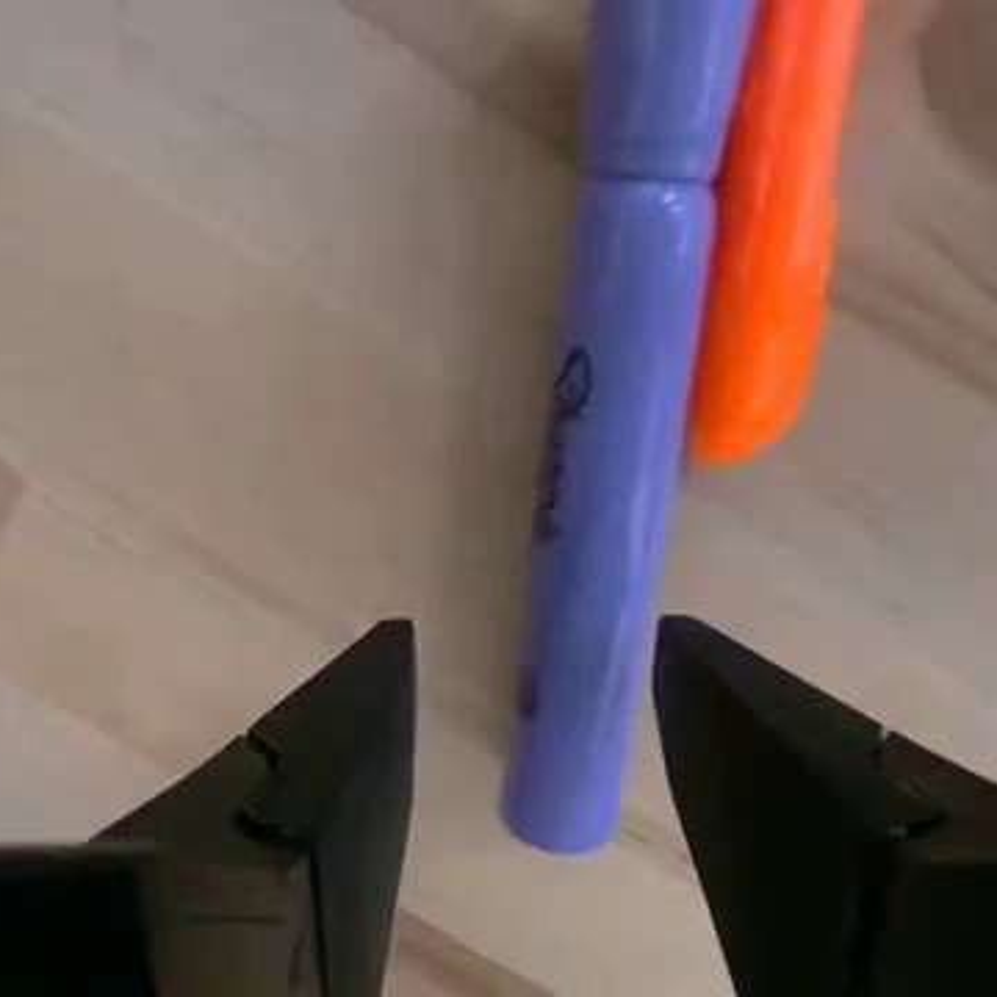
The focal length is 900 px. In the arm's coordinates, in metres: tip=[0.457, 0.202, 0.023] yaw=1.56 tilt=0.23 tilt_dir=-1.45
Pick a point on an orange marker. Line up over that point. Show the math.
Orange marker: at (779, 170)
Spot straight below the gripper: (552, 619)
Gap right in the picture ≈ 0.022 m
Gap up in the picture ≈ 0.054 m
Picture right, in the arm's axes = (cos(yaw), sin(yaw)) = (cos(1.56), sin(1.56)) = (0.011, 1.000)
Picture up, in the arm's axes = (-sin(yaw), cos(yaw)) = (-1.000, 0.011)
Move = gap right × picture right + gap up × picture up = 0.022 × (0.011, 1.000) + 0.054 × (-1.000, 0.011) = (-0.054, 0.023) m
Target = tip + move = (0.457, 0.202) + (-0.054, 0.023) = (0.403, 0.225) m
Length of the move = √((-0.054)² + 0.023²) = 0.059 m
Already lined up (within 0.02 m)? 0.059 ≥ 0.02, so no
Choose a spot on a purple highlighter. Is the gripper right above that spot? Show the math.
Purple highlighter: at (668, 42)
Spot straight below the gripper: (552, 619)
Gap right in the picture ≈ 0.009 m
Gap up in the picture ≈ 0.067 m
Picture right, in the arm's axes = (cos(yaw), sin(yaw)) = (cos(1.56), sin(1.56)) = (0.011, 1.000)
Picture up, in the arm's axes = (-sin(yaw), cos(yaw)) = (-1.000, 0.011)
Move = gap right × picture right + gap up × picture up = 0.009 × (0.011, 1.000) + 0.067 × (-1.000, 0.011) = (-0.067, 0.010) m
Target = tip + move = (0.457, 0.202) + (-0.067, 0.010) = (0.390, 0.212) m
Length of the move = √((-0.067)² + 0.010²) = 0.068 m
Lined up (within 0.02 m)? 0.068 ≥ 0.02, so no
